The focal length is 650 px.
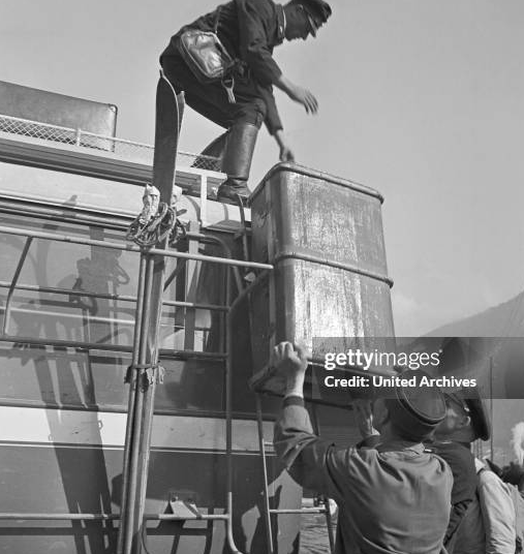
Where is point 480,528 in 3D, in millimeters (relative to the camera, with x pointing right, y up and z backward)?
(1134, -1308, -3389)

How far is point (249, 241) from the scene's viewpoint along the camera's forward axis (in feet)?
14.1

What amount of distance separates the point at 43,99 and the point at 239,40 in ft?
6.27

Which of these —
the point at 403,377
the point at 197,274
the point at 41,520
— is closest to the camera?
the point at 403,377

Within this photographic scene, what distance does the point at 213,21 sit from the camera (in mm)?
5022

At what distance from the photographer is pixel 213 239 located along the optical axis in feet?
13.9

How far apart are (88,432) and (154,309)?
0.78 metres

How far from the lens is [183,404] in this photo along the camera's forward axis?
378 cm

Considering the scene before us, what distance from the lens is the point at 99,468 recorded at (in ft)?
11.5

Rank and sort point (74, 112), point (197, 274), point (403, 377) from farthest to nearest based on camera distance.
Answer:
point (74, 112) > point (197, 274) > point (403, 377)

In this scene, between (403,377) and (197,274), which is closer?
(403,377)

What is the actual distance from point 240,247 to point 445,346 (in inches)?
75.9

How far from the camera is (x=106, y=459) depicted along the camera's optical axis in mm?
3523

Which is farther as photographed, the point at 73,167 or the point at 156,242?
the point at 73,167

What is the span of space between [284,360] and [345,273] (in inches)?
49.5

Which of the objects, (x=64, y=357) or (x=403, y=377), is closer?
(x=403, y=377)

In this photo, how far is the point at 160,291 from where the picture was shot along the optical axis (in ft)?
11.2

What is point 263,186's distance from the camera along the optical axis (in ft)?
13.3

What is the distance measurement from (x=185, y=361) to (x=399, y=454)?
1.70 metres

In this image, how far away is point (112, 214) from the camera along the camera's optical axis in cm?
423

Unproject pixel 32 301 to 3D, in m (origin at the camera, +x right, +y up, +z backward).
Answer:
(-1.34, -0.14, -3.82)

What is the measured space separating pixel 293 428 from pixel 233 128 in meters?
3.15

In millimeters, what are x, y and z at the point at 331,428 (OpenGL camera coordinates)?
(464, -1013, -4365)
